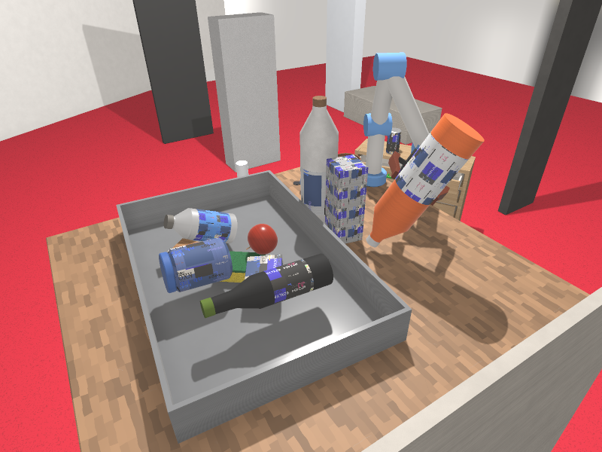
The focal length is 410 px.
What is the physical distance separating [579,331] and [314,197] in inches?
22.56

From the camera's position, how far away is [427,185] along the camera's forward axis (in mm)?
780

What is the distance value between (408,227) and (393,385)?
0.33 m

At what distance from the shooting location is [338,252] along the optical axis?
854 mm

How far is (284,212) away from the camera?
1.08 m

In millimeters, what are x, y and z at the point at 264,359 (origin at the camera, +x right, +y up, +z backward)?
(-61, -224, -683)

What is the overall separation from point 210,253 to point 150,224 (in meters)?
0.36

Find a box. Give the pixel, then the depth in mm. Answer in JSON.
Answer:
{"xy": [345, 196], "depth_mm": 887}

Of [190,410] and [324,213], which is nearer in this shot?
[190,410]

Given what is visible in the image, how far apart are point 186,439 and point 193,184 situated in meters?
2.42

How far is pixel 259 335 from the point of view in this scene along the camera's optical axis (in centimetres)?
72.7

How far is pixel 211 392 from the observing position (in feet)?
1.81

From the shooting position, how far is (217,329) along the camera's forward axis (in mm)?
740

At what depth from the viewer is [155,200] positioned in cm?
100.8

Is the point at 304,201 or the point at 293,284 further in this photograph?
the point at 304,201

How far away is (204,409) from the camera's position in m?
0.56

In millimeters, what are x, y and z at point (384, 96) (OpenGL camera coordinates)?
(209, 326, -1024)

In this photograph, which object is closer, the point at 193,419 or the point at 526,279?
the point at 193,419

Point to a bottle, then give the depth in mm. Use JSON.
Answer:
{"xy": [317, 155], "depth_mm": 905}
